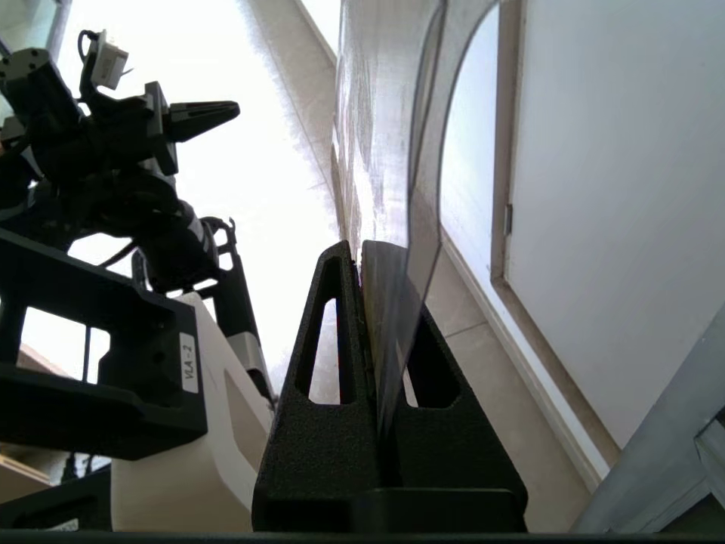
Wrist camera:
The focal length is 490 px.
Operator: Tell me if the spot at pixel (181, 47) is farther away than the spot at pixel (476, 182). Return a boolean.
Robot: true
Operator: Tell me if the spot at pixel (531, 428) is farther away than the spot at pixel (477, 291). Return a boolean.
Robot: false
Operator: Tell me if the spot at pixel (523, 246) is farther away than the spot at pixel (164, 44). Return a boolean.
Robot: false
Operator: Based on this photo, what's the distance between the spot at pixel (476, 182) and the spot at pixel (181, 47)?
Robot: 258 centimetres
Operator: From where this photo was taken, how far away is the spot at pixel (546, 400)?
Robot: 129 centimetres
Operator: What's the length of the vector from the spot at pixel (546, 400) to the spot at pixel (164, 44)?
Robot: 309 centimetres
